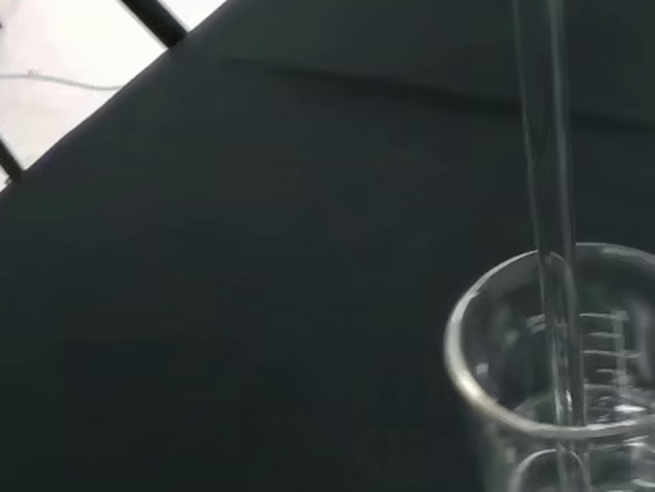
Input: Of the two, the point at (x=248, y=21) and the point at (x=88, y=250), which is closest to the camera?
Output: The point at (x=88, y=250).
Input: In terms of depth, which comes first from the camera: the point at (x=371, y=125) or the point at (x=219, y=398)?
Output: The point at (x=219, y=398).
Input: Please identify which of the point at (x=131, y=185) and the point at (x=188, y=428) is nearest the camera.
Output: The point at (x=188, y=428).
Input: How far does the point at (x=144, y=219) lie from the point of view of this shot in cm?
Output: Approximately 50.1 cm.
